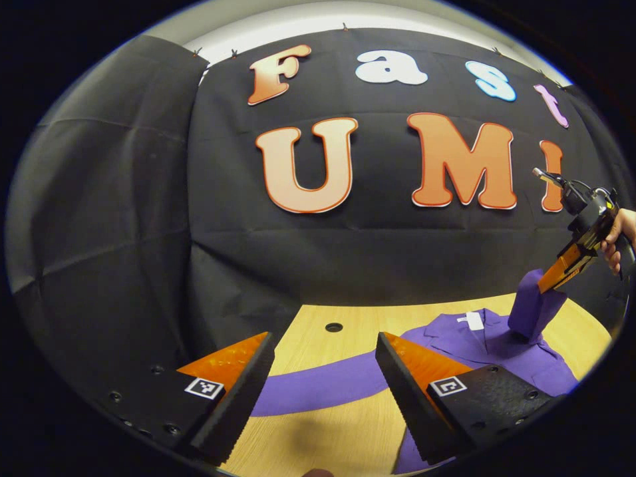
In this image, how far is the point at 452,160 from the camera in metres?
0.49

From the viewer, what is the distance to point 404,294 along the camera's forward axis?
27.55 inches

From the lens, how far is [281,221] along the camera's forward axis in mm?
685

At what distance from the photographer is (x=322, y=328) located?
23.89 inches

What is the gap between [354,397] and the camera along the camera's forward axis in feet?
0.99

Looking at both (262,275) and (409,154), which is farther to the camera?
(262,275)

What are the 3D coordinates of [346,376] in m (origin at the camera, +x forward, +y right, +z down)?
(0.375, 0.063, 0.346)

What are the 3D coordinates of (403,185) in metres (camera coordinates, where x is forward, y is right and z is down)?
(0.556, 0.243, -0.174)

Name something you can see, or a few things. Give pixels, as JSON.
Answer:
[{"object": "hanging cuff", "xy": [532, 308]}, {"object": "jacket", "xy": [494, 354]}]

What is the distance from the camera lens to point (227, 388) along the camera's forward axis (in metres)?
0.07

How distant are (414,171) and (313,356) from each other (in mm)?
632

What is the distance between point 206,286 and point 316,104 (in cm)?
84.0

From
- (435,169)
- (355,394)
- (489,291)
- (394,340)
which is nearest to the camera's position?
(394,340)

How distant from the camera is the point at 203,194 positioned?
69.2 centimetres

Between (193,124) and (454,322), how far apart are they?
1240 millimetres

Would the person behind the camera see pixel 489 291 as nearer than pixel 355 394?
No

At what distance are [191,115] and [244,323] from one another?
1.01 metres

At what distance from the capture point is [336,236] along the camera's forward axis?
0.66 meters
